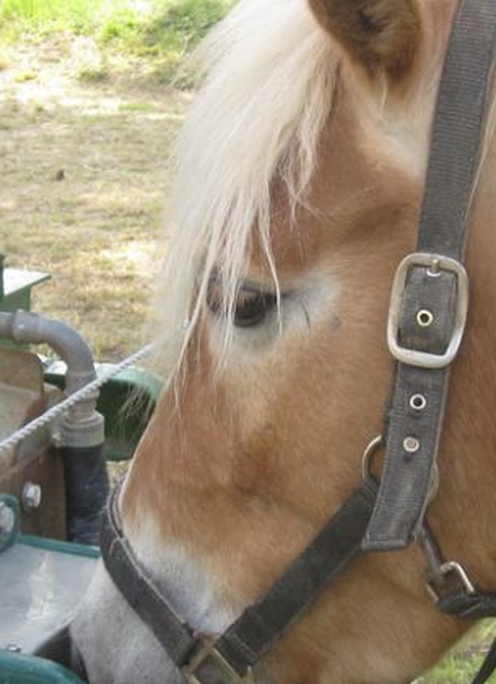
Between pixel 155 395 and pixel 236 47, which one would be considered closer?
pixel 236 47

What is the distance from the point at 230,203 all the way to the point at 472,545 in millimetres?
392

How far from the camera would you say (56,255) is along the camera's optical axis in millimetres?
5664

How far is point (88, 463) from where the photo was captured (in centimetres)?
198

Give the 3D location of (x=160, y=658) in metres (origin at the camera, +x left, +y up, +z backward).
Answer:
(0.09, -0.32, -1.41)

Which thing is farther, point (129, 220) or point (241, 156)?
point (129, 220)

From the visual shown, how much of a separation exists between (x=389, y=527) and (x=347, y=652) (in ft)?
0.64

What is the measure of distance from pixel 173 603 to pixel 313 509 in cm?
18

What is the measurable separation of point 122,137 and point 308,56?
6869 mm

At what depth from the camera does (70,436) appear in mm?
1958

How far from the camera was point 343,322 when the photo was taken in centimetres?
123

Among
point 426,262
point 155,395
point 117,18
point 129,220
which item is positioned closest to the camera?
point 426,262

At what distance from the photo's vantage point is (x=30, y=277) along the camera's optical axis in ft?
9.18

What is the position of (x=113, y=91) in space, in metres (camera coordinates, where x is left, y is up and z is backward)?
(0.92, 1.71, -9.43)

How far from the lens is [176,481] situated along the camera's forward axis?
1.35 metres

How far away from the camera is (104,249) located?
5.77m

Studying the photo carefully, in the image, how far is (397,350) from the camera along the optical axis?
1.21 m

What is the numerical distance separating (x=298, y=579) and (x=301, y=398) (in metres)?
0.19

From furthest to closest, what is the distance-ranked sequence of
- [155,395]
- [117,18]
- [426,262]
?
[117,18] > [155,395] > [426,262]

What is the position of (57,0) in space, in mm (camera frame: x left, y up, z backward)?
(1481, 2660, -10781)

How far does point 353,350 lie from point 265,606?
28 cm

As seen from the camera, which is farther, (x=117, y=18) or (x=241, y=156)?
(x=117, y=18)

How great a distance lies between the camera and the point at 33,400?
1.96 m
